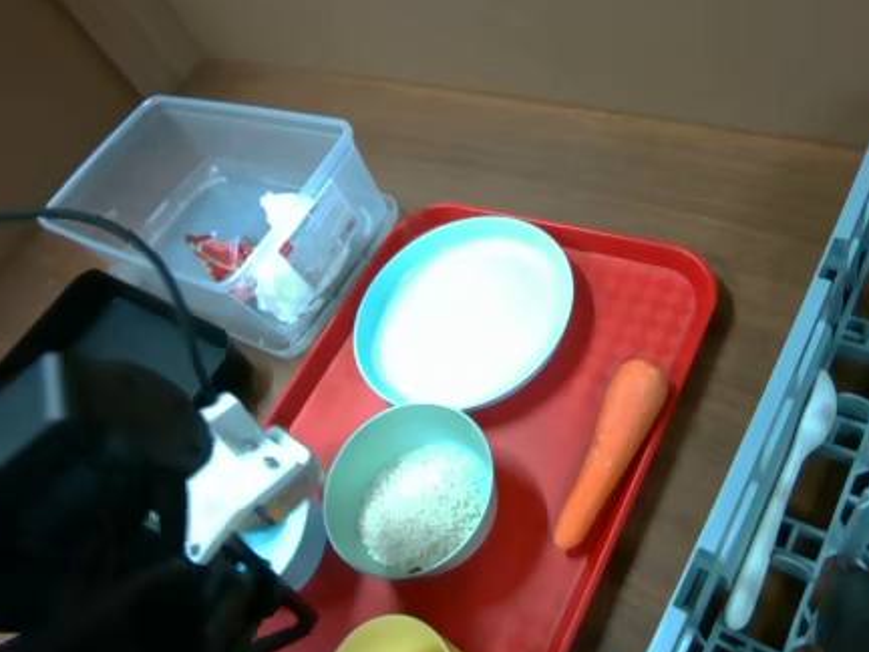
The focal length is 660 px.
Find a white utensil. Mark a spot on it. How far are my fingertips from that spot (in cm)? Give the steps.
Where the fingertips would meet: pixel (506, 594), depth: about 9.5 cm
White utensil: pixel (779, 496), depth: about 36.1 cm
Ahead = object depth - fingertip depth = 36.1 - 9.5 = 26.6 cm
Right of the fingertips: about 15.1 cm
Down from the fingertips: about 4.4 cm
Distance = sqrt(ahead^2 + right^2 + down^2) = sqrt(26.6^2 + 15.1^2 + 4.4^2) = 30.9 cm
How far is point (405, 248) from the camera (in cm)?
56.5
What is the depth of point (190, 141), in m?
0.720
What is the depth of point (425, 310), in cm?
54.7
